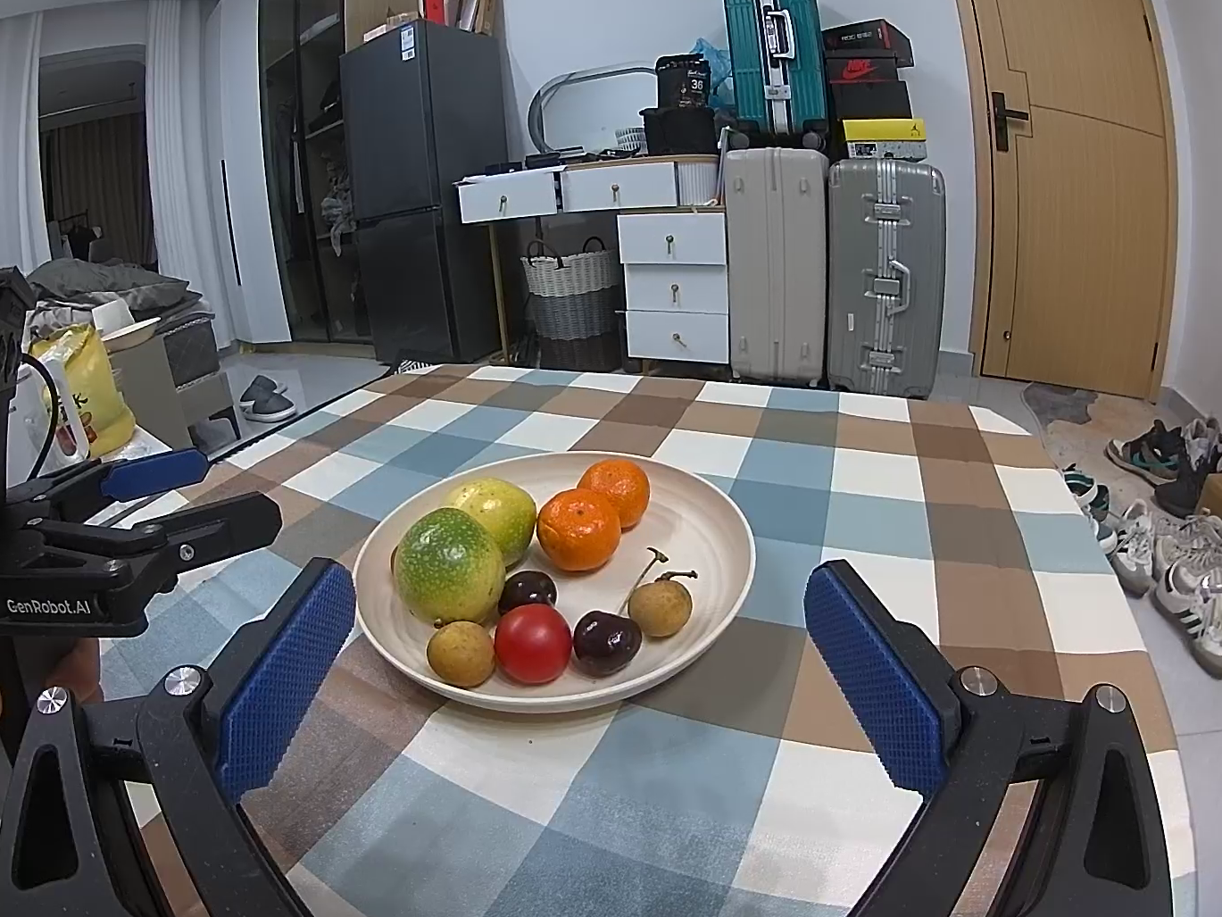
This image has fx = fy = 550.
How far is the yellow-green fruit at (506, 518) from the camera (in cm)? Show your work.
Physical span ~ 4.3 cm
Edges: (471, 480), (530, 543)
Apparent span = sqrt((530 - 471)**2 + (543 - 480)**2) = 86 px
Depth = focal length * physical span / apparent span = 550 * 4.3 / 86 = 27.5 cm
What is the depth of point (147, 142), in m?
2.29
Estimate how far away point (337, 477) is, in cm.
40.6
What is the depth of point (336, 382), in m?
2.28
